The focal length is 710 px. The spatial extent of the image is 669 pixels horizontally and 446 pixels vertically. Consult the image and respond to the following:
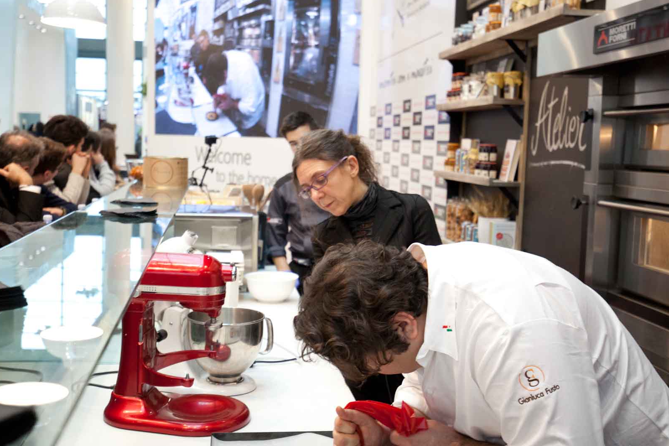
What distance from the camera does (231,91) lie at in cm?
884

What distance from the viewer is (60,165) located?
5.45 meters

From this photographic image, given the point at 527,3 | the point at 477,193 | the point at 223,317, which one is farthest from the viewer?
the point at 477,193

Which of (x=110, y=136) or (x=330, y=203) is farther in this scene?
(x=110, y=136)

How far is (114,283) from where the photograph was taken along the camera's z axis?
158 cm

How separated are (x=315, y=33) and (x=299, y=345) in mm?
6317

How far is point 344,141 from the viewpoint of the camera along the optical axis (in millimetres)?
2735

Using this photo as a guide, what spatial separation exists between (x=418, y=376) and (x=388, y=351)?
0.31m

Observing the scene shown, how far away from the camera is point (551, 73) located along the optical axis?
9.82 feet

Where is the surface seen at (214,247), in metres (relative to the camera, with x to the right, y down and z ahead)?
(-0.65, 0.13, 3.86)

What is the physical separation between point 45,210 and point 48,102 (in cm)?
870

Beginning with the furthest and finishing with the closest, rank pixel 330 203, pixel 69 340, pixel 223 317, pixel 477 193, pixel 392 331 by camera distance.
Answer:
1. pixel 477 193
2. pixel 330 203
3. pixel 223 317
4. pixel 392 331
5. pixel 69 340

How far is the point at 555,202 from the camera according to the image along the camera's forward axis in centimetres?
388

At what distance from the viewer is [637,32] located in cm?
241

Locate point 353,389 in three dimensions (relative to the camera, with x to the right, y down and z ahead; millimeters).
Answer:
(77, 656, 2811)

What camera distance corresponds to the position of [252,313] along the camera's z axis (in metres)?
2.19

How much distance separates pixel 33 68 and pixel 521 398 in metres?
11.9

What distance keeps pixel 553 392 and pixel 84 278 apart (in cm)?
105

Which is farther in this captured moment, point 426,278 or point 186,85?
point 186,85

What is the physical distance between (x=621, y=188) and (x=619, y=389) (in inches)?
65.6

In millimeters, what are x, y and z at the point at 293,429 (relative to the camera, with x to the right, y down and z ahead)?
(-106, 530, 1828)

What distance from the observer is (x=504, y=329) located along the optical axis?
1.31 metres

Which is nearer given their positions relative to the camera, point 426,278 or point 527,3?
point 426,278
